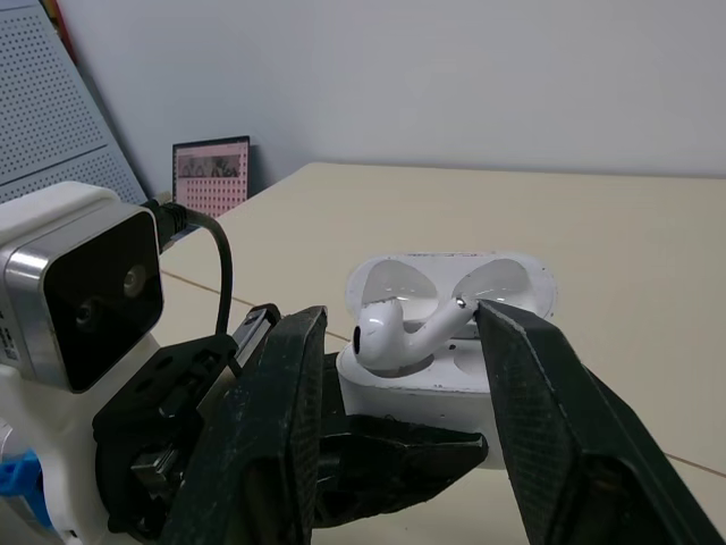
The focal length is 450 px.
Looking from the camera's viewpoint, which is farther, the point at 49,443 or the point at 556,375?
the point at 49,443

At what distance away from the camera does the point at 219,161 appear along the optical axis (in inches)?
40.07

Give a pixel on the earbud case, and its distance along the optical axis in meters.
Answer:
[414,392], 0.100 meters

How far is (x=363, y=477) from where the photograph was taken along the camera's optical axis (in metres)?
0.103

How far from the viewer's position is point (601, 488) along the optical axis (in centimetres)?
5.8

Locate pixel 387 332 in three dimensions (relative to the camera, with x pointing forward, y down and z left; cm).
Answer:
(10.2, 1.3, -0.5)

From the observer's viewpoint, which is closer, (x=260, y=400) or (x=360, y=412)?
(x=260, y=400)

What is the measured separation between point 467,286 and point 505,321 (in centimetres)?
2.8

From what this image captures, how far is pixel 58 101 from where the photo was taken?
1190mm

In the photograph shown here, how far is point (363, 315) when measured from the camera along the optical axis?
0.105 metres

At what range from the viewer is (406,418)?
105mm

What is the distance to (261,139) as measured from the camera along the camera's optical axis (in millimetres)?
929

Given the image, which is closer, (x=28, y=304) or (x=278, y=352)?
(x=278, y=352)

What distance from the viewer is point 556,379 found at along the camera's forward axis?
65 millimetres

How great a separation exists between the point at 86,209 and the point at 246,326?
0.219 ft

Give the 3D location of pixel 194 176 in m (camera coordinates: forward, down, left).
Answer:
(1.082, -0.237, 0.414)

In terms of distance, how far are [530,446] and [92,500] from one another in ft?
0.396

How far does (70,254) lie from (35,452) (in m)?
0.059
